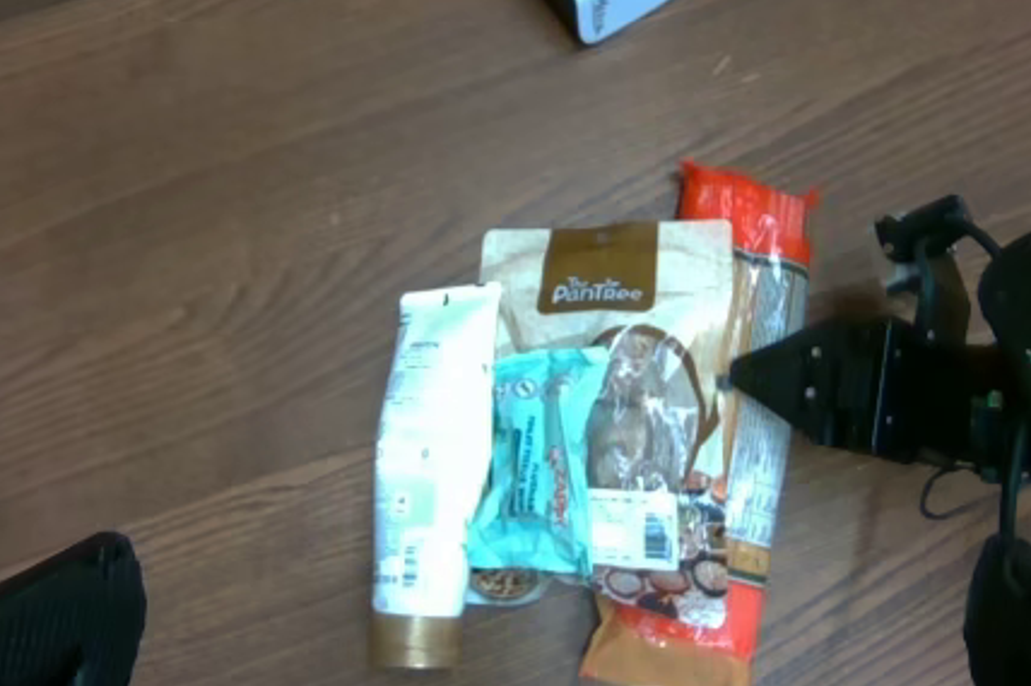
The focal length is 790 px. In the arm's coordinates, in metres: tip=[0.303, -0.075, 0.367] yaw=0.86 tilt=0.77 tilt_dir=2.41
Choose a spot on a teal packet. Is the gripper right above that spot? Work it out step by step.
Teal packet: pixel (531, 533)
Where the gripper would land: (528, 558)
Offset right in the picture ≈ 0.002 m
Offset up in the picture ≈ 0.013 m
Picture right, in the arm's axes = (cos(yaw), sin(yaw)) = (cos(0.86), sin(0.86)) = (0.652, 0.758)
Picture up, in the arm's axes = (-sin(yaw), cos(yaw)) = (-0.758, 0.652)
Move = offset right × picture right + offset up × picture up = 0.002 × (0.652, 0.758) + 0.013 × (-0.758, 0.652) = (-0.009, 0.010) m
Goal = tip + move = (0.303, -0.075) + (-0.009, 0.010) = (0.294, -0.065) m
Length of the move = √((-0.009)² + 0.010²) = 0.013 m
Lined up (within 0.02 m)? 0.013 < 0.02, so yes
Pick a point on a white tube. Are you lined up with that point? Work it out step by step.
White tube: pixel (434, 422)
Where the gripper would land: (528, 558)
Offset right in the picture ≈ -0.055 m
Offset up in the picture ≈ 0.074 m
Picture right, in the arm's axes = (cos(yaw), sin(yaw)) = (cos(0.86), sin(0.86)) = (0.652, 0.758)
Picture up, in the arm's axes = (-sin(yaw), cos(yaw)) = (-0.758, 0.652)
Move = offset right × picture right + offset up × picture up = -0.055 × (0.652, 0.758) + 0.074 × (-0.758, 0.652) = (-0.092, 0.007) m
Goal = tip + move = (0.303, -0.075) + (-0.092, 0.007) = (0.211, -0.068) m
Length of the move = √((-0.092)² + 0.007²) = 0.092 m
Lined up (within 0.02 m)? 0.092 ≥ 0.02, so no
